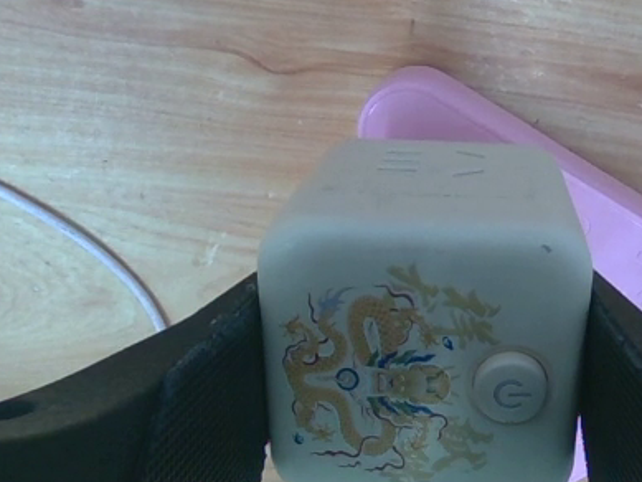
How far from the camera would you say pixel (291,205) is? 121 mm
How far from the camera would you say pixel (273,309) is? 121 mm
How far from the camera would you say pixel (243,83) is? 215 mm
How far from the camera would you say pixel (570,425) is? 117 mm
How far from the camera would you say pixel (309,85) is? 214 mm
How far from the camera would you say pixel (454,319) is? 112 mm
